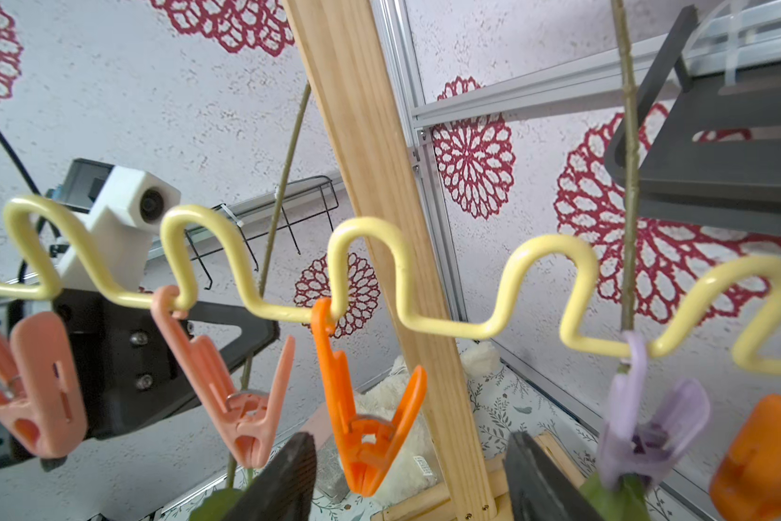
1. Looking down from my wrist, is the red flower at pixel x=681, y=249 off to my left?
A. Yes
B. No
B
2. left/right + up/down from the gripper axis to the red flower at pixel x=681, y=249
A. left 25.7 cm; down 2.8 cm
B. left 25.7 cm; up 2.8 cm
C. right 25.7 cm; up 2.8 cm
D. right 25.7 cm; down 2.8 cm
D
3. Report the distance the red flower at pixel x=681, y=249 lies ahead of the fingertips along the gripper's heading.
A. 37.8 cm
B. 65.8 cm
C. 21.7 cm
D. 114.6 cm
C
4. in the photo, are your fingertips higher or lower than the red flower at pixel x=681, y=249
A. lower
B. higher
A
